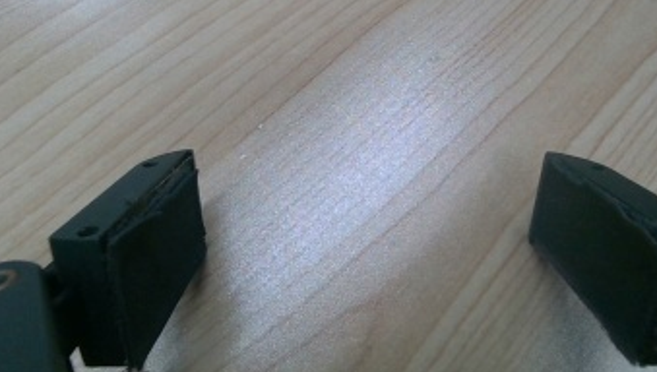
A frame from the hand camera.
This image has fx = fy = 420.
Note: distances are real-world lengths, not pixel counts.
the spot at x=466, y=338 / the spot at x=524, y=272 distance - 2.2 centimetres.
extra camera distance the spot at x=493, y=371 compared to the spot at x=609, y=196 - 2.2 centimetres.
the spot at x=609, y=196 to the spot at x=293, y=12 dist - 10.4 centimetres.
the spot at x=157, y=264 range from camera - 7.5 centimetres.
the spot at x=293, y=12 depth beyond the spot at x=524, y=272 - 3.4 centimetres.
